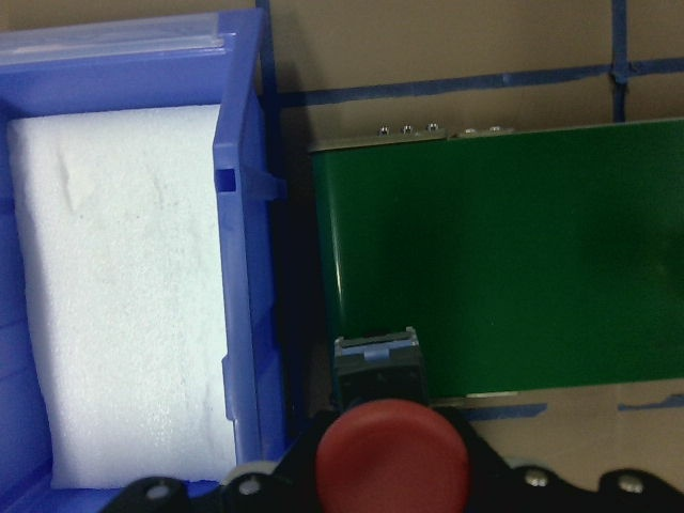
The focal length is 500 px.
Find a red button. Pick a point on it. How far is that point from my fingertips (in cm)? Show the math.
Where the fingertips would meet: at (383, 436), depth ≈ 16.0 cm
Red button: at (390, 456), depth ≈ 12.2 cm
Forward = object depth − fingertip depth = 12.2 − 16.0 = -3.8 cm
Right of the fingertips ≈ -0.1 cm
Down from the fingertips ≈ -0.9 cm
Straight-line distance = √(forward² + right² + down²) = √((-3.8)² + (-0.1)² + (-0.9)²) = 3.9 cm
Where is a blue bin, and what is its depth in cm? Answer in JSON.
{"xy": [196, 59], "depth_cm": 29.0}
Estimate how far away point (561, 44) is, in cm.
34.2
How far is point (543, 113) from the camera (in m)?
0.347
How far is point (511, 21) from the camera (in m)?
0.342
